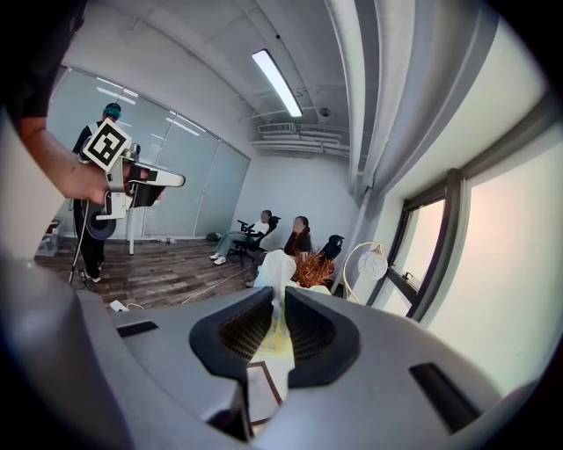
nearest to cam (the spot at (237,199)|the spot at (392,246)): The spot at (392,246).
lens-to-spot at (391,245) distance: 1.4 metres.
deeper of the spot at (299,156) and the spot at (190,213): The spot at (299,156).
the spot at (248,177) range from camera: 3.6 metres.
